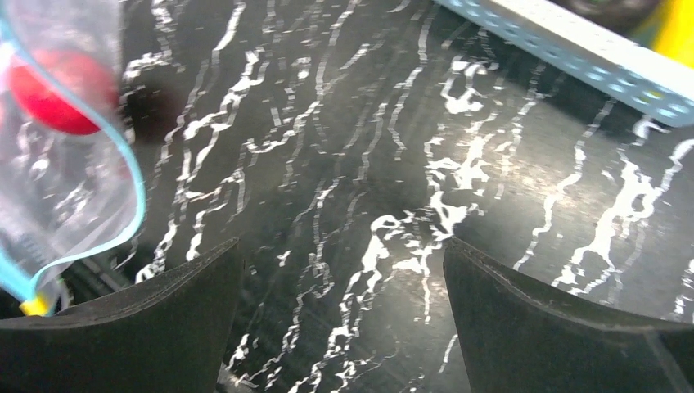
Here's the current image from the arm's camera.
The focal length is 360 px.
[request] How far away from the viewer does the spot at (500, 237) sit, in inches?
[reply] 10.2 inches.
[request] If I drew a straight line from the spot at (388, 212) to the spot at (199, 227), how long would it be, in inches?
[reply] 7.6 inches.
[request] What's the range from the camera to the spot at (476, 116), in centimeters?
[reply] 26.3 centimeters.
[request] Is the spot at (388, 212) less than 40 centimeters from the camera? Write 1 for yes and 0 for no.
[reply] 1
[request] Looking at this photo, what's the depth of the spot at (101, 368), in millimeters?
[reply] 63 millimeters.
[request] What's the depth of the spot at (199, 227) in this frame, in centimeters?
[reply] 35.3 centimeters.
